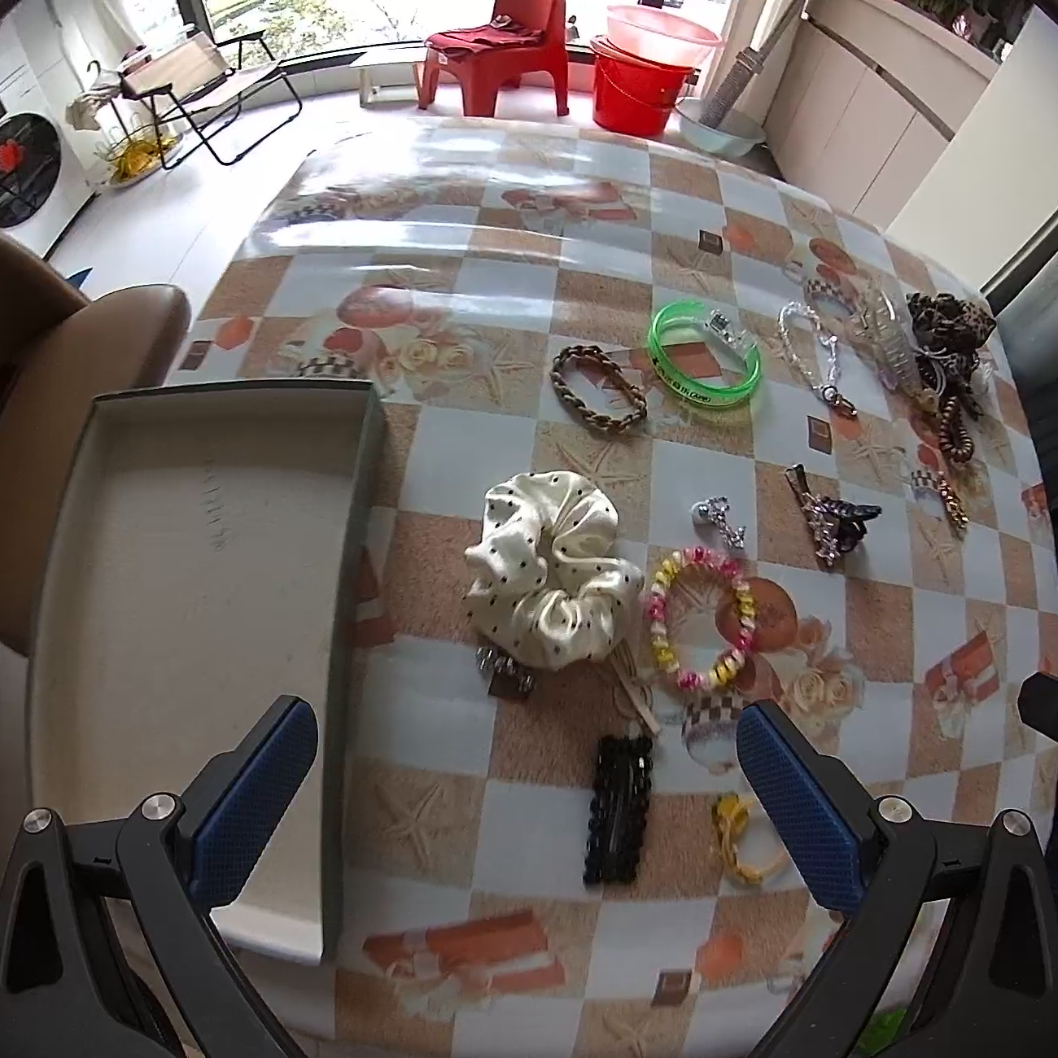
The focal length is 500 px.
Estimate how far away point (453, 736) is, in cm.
23.2
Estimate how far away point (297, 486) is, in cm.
25.5
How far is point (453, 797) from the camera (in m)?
0.224
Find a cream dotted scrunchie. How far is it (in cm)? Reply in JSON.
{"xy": [548, 596], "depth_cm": 21.9}
